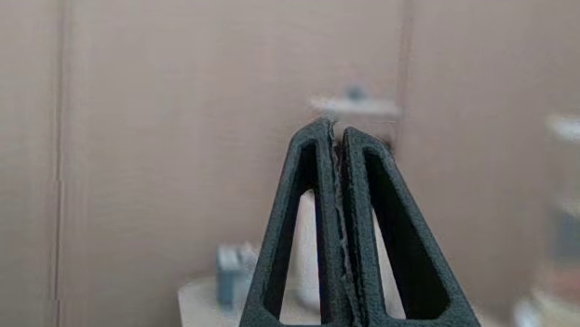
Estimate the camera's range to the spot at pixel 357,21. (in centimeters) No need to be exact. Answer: Its depth is about 165 centimeters.
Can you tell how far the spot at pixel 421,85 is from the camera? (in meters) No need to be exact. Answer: I'd estimate 1.64 meters.
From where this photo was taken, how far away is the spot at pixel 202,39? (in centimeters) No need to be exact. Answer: 157 centimeters or so.
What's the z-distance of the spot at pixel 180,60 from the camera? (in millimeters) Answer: 1541 millimeters, roughly.
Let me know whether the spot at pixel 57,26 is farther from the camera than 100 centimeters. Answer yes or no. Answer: Yes
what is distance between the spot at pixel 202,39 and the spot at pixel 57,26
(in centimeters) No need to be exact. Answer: About 36 centimeters.
